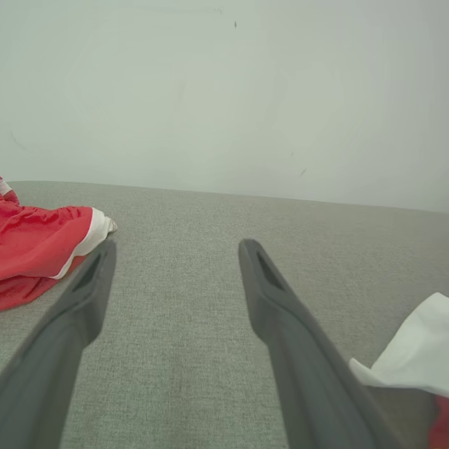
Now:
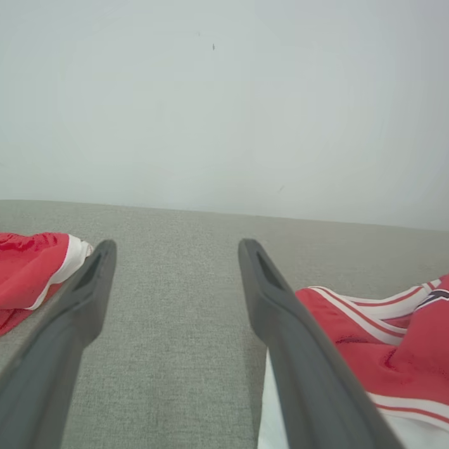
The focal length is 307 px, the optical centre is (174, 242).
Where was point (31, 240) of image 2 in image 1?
[56, 214]
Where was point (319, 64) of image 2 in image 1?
[346, 41]
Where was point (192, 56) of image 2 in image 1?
[214, 34]
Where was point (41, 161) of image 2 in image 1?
[62, 144]
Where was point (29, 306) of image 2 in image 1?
[54, 275]
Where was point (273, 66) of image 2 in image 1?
[298, 43]
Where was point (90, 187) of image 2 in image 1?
[109, 170]
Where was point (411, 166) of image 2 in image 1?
[442, 149]
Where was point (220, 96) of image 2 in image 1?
[242, 75]
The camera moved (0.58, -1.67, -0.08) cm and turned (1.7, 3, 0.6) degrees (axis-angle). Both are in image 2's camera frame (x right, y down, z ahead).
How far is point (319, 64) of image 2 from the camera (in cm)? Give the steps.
Same point in image 1: (346, 41)
Lens distortion: too large to triangulate
Estimated depth ≈ 55.1 cm
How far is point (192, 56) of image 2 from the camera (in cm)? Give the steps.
Same point in image 1: (214, 34)
Lens distortion: small
Corrected for the turn = (214, 34) rotated by (-1.7, -3, -0.6) degrees = (195, 48)
Parallax in y = 48 - 56 = -8 px, too small to triangulate
Estimated depth ≈ 53.9 cm
